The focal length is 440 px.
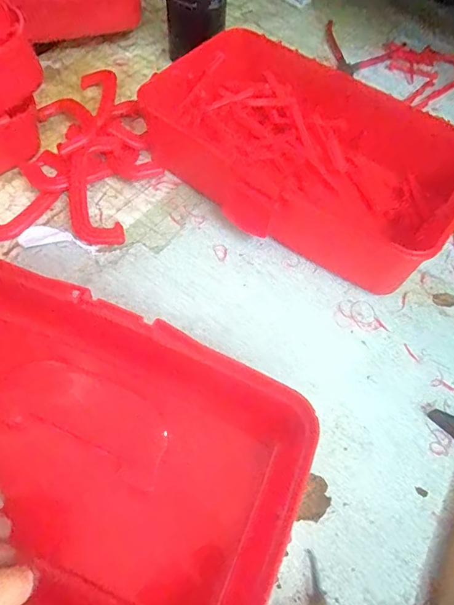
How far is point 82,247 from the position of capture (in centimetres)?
46.2

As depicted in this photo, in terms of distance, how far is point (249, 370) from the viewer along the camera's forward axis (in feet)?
1.10

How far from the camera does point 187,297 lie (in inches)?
17.46

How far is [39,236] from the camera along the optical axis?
0.46 meters

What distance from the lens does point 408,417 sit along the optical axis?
0.39 metres

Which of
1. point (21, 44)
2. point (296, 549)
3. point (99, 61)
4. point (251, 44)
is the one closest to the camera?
point (296, 549)

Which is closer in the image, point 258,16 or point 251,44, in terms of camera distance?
point 251,44

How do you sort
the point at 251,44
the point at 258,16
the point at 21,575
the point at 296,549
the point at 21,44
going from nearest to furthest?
the point at 21,575, the point at 296,549, the point at 21,44, the point at 251,44, the point at 258,16

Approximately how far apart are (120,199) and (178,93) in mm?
142

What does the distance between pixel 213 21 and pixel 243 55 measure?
0.304 ft

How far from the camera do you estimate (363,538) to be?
13.46 inches

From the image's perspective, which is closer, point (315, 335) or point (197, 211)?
point (315, 335)

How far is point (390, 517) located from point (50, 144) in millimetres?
542

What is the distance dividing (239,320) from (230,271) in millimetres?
58

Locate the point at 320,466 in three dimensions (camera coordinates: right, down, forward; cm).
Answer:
(7.9, 13.9, 36.7)

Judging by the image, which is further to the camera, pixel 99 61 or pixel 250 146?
pixel 99 61

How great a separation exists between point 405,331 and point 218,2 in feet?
1.57

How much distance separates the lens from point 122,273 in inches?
17.77

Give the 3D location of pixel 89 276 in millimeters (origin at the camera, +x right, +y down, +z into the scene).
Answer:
(-142, -27, 448)

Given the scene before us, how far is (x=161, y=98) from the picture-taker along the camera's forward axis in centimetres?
50.5

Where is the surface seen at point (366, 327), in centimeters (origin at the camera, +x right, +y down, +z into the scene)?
(13.9, 2.5, 43.5)

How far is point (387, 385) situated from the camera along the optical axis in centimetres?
40.6

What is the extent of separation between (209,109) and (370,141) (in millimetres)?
204
